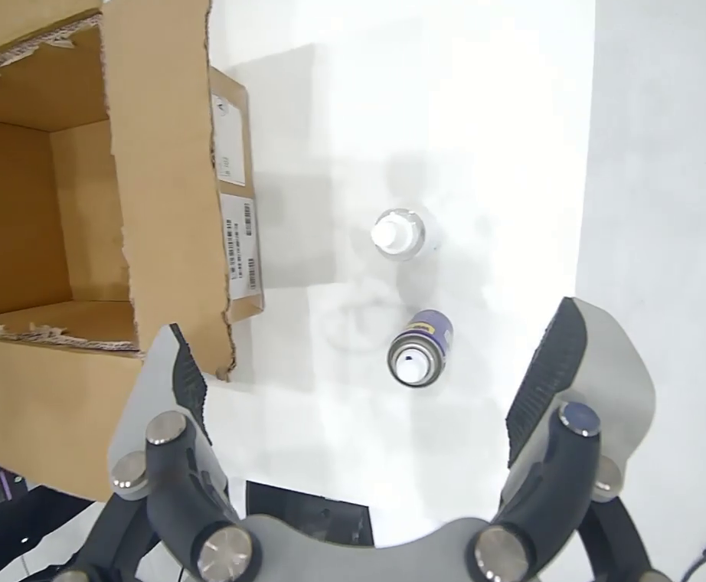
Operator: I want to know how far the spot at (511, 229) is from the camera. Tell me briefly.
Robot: From where the picture was taken, the spot at (511, 229) is about 319 mm away.
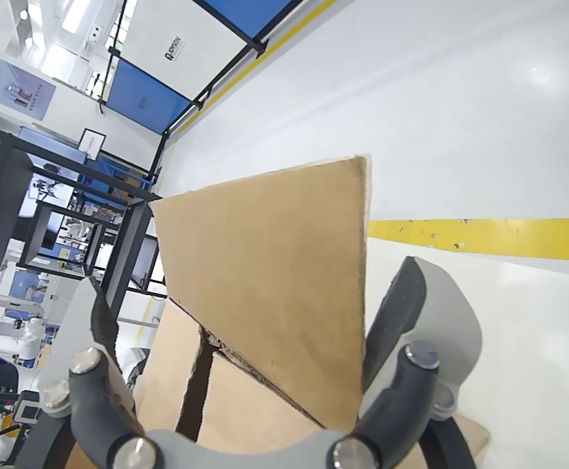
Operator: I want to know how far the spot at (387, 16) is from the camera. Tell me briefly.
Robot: From where the picture was taken, the spot at (387, 16) is about 1474 mm away.
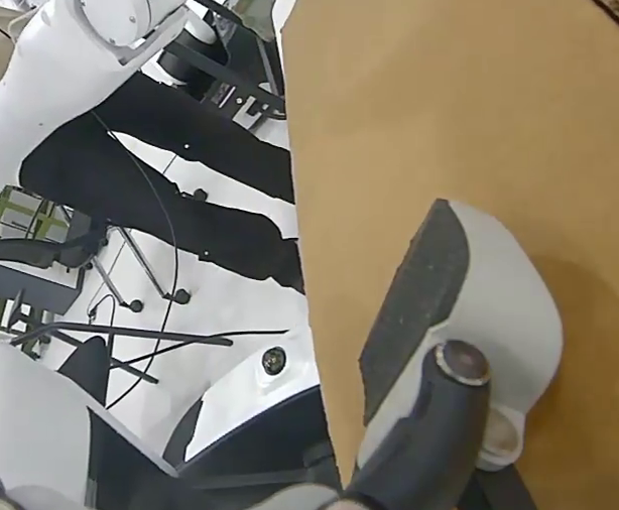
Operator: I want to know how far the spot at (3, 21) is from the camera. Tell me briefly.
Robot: From where the picture was taken, the spot at (3, 21) is about 783 mm away.
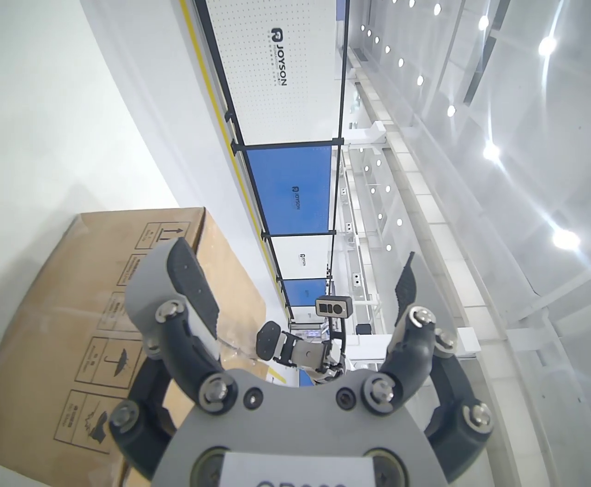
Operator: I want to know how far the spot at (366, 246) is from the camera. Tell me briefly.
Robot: From where the picture was taken, the spot at (366, 246) is about 8519 mm away.
